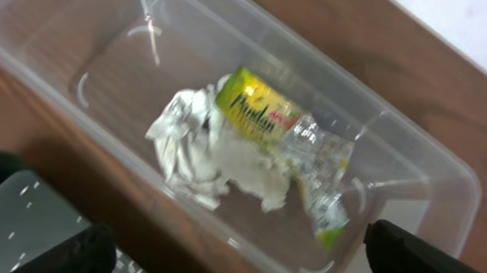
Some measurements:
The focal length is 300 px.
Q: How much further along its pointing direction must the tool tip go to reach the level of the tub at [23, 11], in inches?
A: 5.2 in
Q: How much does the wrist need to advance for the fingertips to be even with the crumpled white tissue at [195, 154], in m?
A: 0.142 m
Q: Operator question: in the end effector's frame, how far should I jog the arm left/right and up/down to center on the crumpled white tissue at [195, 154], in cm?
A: Left 3.5 cm, down 5.3 cm
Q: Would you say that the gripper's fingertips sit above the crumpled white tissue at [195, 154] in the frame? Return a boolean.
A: False
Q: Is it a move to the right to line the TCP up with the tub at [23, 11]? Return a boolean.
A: False
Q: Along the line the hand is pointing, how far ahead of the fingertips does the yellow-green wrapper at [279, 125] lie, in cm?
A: 15.4 cm
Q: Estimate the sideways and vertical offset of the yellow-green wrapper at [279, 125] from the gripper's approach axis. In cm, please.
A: Right 3.4 cm, down 3.2 cm
